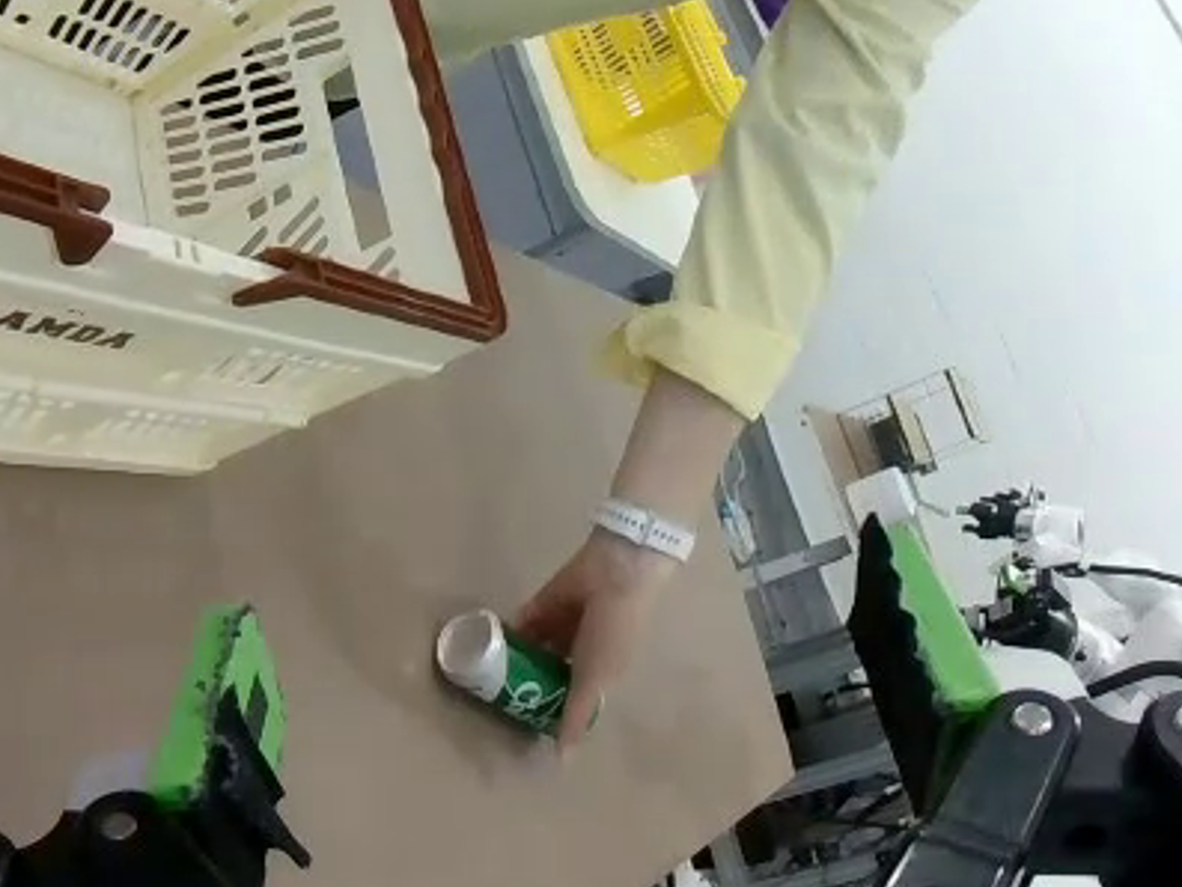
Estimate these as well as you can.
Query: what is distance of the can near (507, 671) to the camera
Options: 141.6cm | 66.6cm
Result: 66.6cm
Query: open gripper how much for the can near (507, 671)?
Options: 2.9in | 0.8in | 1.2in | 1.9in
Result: 1.9in
